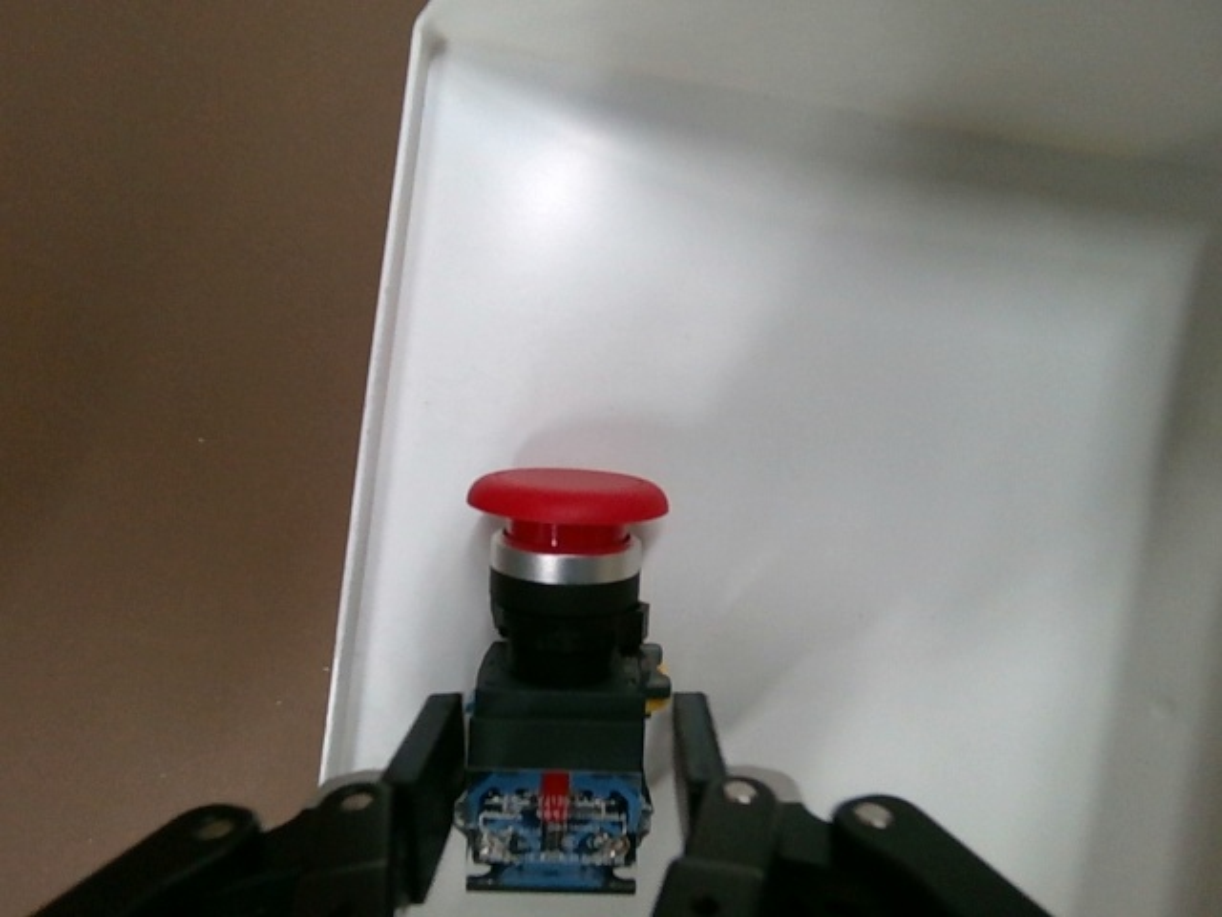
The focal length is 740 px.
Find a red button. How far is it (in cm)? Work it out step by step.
Position in the image: (562, 511)
Edges: (484, 511), (667, 511)
Apparent size = 667 - 484 = 183 px
True size ≈ 3.4 cm
Depth = focal length × true size / apparent size = 740 × 3.4 / 183 = 13.7 cm
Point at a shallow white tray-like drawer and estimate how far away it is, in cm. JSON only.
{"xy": [860, 272], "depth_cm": 16.1}
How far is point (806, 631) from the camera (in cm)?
16.6
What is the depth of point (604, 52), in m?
0.152
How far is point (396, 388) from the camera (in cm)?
15.4
